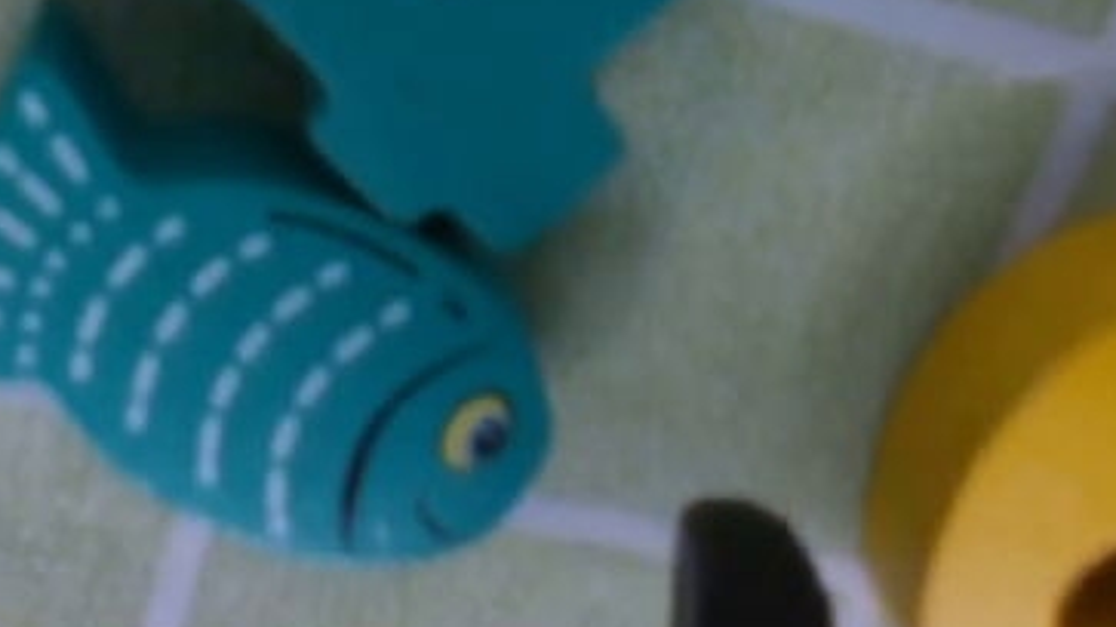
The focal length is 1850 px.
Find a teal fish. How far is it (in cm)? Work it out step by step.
Location: (225, 336)
Edges: (157, 493), (320, 179)
Size in the image = sqrt((320 - 157)^2 + (493 - 179)^2) = 354 px
Real size ≈ 2.7 cm
Distance = focal length * real size / size in the image = 1850 * 2.7 / 354 = 14.1 cm
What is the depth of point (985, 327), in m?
0.147
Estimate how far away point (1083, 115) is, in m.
0.151
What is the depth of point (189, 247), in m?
0.131
